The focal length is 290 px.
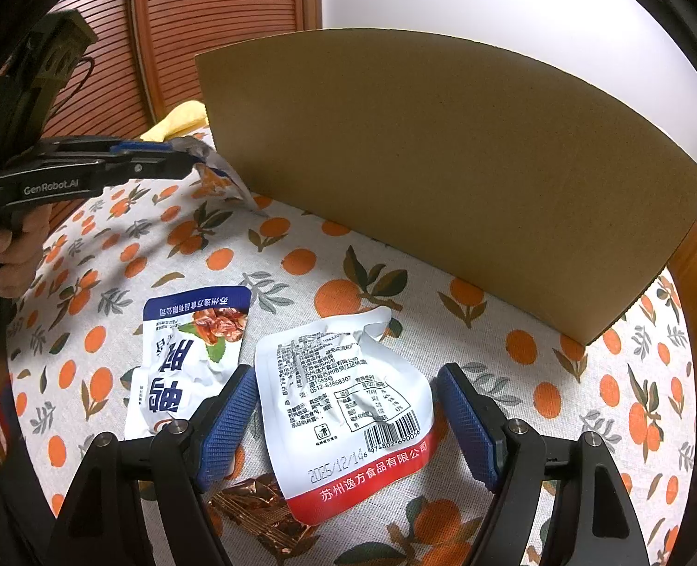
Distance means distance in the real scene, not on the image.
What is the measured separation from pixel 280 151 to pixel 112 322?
152mm

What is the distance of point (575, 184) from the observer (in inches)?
3.07

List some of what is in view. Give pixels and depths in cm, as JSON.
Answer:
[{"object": "copper foil packet", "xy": [262, 506], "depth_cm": 7.9}, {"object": "barcode", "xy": [393, 433], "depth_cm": 8.5}, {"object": "blue-and-white packet", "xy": [192, 344], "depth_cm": 10.8}]

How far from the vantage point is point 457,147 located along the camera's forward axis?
10.1 cm

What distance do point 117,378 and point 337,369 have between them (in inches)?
4.80

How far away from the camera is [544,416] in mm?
99

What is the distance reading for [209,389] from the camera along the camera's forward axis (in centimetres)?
9.8

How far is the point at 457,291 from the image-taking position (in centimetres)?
14.8

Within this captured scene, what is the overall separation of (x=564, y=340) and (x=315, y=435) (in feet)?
0.460

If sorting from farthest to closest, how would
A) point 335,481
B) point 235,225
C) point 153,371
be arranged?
point 235,225
point 153,371
point 335,481

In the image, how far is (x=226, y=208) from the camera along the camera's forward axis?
0.201 metres

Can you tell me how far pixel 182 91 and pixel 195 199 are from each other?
2.339 ft

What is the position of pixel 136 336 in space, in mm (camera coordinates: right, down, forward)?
(-120, 29, 127)

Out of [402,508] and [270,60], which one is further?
[270,60]

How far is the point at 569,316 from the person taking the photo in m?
0.117

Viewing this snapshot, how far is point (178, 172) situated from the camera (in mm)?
147

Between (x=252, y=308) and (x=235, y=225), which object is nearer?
(x=252, y=308)

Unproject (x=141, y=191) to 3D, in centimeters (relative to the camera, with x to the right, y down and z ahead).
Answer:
(-22.2, -10.1, 23.8)
